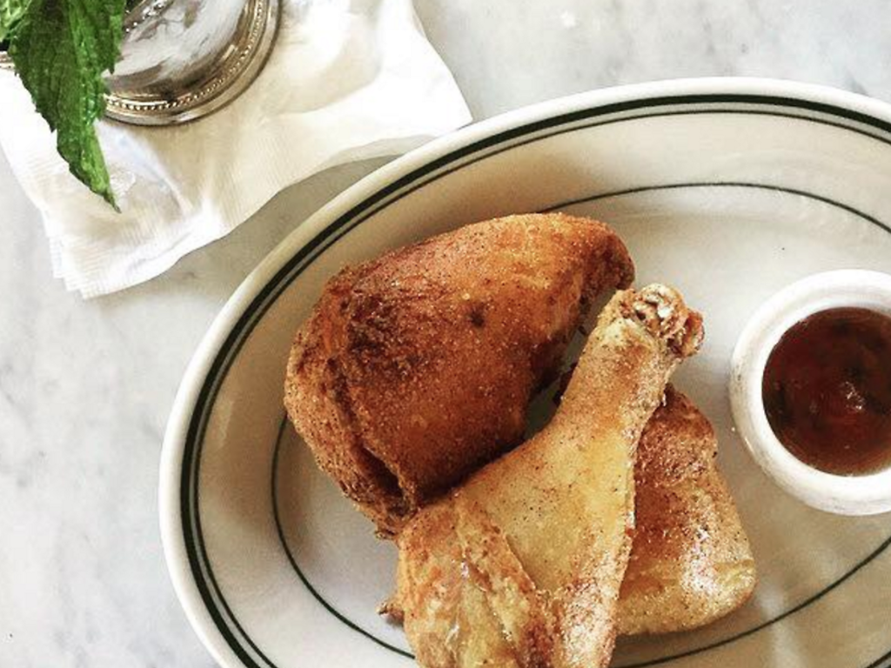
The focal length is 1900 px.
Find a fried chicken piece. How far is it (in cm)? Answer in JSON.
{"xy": [443, 353], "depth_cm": 59.3}
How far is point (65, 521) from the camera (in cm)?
66.5
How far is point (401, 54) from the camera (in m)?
0.65
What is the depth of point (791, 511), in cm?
63.8
